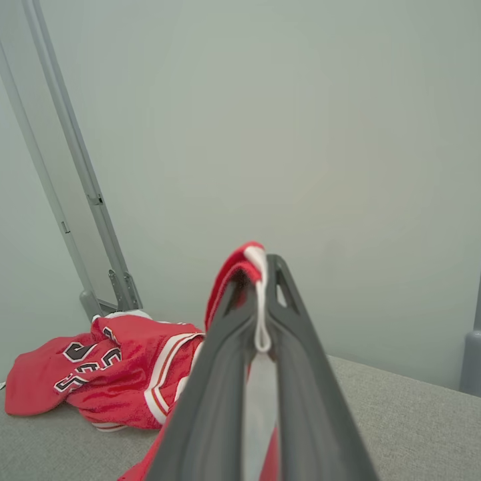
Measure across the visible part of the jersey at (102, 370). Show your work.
Physical span ~ 13.0 cm
Edges: (93, 424), (113, 313)
Span in the image = sqrt((113 - 93)**2 + (424 - 313)**2) = 113 px
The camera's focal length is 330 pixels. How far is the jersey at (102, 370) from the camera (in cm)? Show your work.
Depth = focal length * physical span / span in the image = 330 * 13.0 / 113 = 38.0 cm
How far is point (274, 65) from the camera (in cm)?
55.8
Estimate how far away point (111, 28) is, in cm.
69.4
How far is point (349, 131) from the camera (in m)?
0.537
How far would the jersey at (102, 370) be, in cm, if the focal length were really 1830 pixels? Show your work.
Depth = focal length * physical span / span in the image = 1830 * 13.0 / 113 = 210.5 cm
